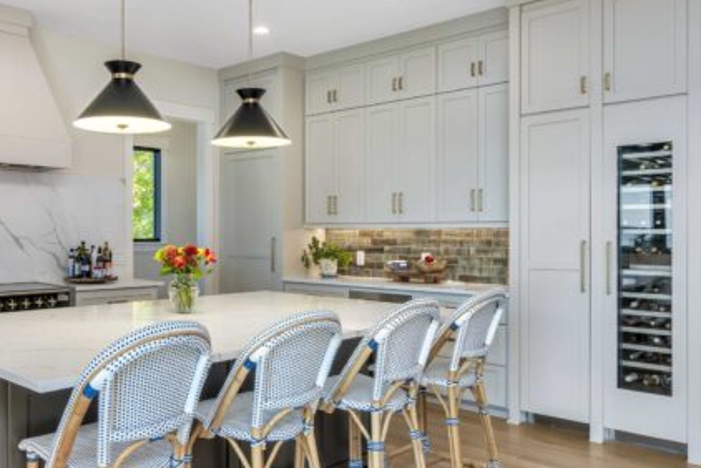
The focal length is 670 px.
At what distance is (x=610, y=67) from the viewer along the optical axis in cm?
422

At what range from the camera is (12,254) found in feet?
15.2

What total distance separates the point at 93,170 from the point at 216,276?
64.7 inches

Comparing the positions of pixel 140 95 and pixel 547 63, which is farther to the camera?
pixel 547 63

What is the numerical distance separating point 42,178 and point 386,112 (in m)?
2.77

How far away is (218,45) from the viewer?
217 inches

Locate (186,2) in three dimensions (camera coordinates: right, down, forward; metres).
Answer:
(-1.13, -1.59, 4.45)

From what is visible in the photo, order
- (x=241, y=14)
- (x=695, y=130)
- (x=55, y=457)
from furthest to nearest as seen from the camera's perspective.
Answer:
(x=241, y=14), (x=695, y=130), (x=55, y=457)

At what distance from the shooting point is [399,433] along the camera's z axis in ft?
13.9

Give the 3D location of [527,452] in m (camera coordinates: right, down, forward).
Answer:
(0.99, 1.26, 4.05)

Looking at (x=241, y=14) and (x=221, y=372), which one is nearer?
(x=221, y=372)

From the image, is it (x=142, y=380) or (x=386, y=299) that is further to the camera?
(x=386, y=299)

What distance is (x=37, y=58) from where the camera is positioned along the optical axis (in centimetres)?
459

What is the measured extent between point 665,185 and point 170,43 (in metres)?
3.75

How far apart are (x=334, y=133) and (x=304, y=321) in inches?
152

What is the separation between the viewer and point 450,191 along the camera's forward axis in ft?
16.9

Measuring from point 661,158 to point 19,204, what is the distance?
14.0 feet

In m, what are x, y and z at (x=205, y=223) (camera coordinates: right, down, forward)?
(-1.39, -0.10, 6.19)

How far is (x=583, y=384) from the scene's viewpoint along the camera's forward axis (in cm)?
435

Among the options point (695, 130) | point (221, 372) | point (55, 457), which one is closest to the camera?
point (55, 457)

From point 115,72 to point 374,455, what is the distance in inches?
77.1

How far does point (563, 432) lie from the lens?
448cm

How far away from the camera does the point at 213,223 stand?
6.22 meters
